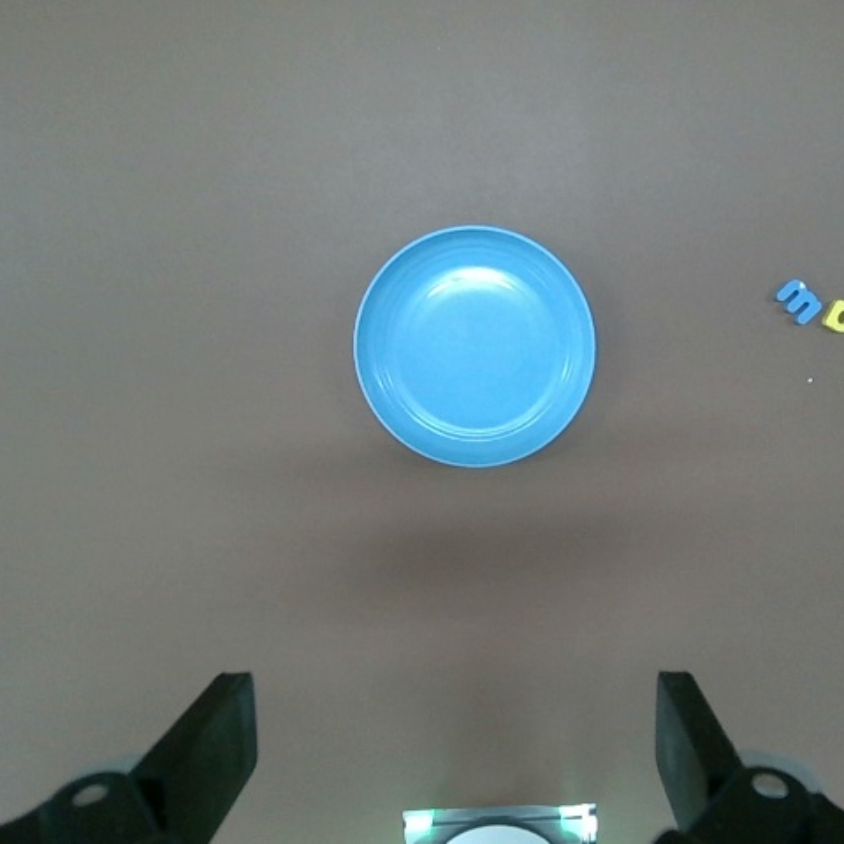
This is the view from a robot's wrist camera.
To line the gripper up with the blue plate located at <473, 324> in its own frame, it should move 0.014 m to the left and 0.114 m up.
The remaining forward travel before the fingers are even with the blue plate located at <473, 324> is 0.421 m.
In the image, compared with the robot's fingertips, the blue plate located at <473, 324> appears higher.
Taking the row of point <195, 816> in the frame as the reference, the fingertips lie above it.
